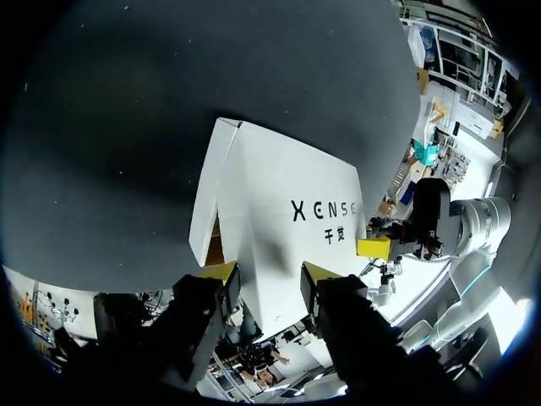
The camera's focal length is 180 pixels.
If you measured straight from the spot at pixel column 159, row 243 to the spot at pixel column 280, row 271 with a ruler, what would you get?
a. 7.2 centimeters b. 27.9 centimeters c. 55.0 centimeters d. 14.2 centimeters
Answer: d. 14.2 centimeters
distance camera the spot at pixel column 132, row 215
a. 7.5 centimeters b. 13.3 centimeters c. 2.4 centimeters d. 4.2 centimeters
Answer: b. 13.3 centimeters
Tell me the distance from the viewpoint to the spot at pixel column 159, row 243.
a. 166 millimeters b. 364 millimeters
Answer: a. 166 millimeters
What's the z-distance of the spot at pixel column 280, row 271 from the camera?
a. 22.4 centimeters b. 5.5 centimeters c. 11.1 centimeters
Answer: c. 11.1 centimeters
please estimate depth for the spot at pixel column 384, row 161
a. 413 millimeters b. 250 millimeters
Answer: a. 413 millimeters
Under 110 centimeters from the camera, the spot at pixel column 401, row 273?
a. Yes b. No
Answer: b. No
